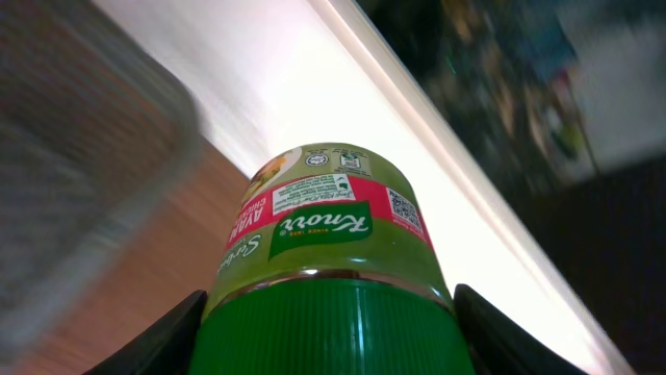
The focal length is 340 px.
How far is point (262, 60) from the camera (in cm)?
52.2
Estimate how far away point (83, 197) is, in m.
0.481
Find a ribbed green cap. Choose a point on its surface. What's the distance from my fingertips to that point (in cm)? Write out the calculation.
Where the fingertips would meet: at (330, 308), depth ≈ 9.5 cm
Ribbed green cap: at (310, 326), depth ≈ 6.5 cm
Forward = object depth - fingertip depth = 6.5 - 9.5 = -3.0 cm
Right of the fingertips ≈ -0.4 cm
Down from the fingertips ≈ -0.7 cm
Total distance = √(forward² + right² + down²) = √((-3.0)² + (-0.4)² + (-0.7)²) = 3.1 cm
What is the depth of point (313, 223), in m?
0.082
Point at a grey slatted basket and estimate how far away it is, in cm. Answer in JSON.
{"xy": [100, 145], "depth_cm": 53.9}
